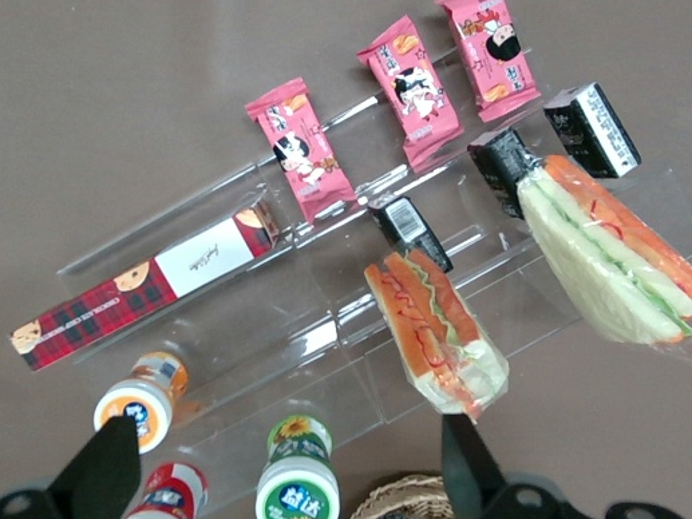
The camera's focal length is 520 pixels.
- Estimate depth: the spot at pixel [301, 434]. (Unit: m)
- approx. 0.391 meters
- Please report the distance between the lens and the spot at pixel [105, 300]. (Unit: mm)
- approx. 430 millimeters
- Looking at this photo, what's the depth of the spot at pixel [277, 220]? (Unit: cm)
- approx. 53.0 centimeters
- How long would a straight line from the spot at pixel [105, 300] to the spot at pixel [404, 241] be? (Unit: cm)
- approx. 25.6 centimeters
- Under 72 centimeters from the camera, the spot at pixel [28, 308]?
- yep
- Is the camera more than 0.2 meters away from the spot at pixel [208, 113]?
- yep
